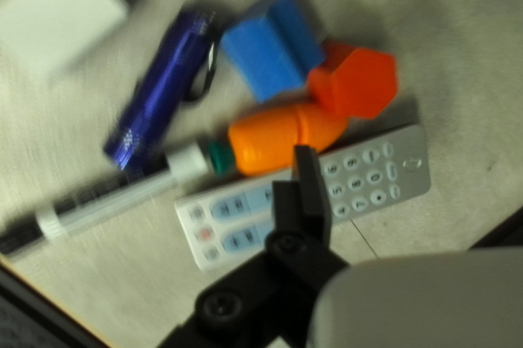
**Question:** Which way would a fan aimed from the remote at (376, 174) at the blue cylinder at (132, 144) push the air, right or left as seen by the camera?
(a) right
(b) left
**Answer:** b

**Question:** Would shoving the remote at (376, 174) rightward bring it closer to the middle of the picture?
(a) no
(b) yes
**Answer:** a

**Question:** On a centred gripper, which side is a bumper pad against the blue cylinder at (132, 144) least needed, left or right?
(a) right
(b) left
**Answer:** a

